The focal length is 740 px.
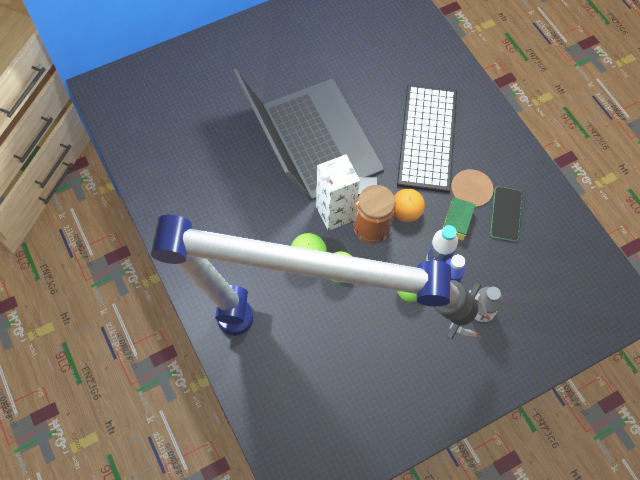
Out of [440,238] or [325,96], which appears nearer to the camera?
[440,238]

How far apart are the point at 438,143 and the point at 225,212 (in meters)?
0.56

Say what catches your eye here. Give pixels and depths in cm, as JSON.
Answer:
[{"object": "laptop", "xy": [313, 132], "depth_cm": 188.2}, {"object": "phone", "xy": [506, 214], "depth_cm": 180.0}]

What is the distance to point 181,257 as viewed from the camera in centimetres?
128.8

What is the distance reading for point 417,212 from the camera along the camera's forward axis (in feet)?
5.72

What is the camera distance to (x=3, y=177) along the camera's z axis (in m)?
2.18

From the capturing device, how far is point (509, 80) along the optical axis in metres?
2.78

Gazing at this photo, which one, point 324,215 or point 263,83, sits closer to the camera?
point 324,215

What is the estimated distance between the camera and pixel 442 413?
1.61m

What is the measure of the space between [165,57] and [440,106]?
2.437 feet

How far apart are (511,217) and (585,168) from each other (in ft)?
3.20

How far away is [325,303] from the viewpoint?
170.5 cm

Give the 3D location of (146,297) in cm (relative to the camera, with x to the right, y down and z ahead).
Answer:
(-56.0, 18.6, 239.4)

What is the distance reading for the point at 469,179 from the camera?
1843 millimetres

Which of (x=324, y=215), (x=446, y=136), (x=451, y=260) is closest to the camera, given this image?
(x=451, y=260)

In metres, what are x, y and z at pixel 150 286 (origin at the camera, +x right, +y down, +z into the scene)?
(-0.551, 0.151, 2.409)

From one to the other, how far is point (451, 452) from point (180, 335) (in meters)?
0.91

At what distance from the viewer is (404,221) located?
5.805 feet
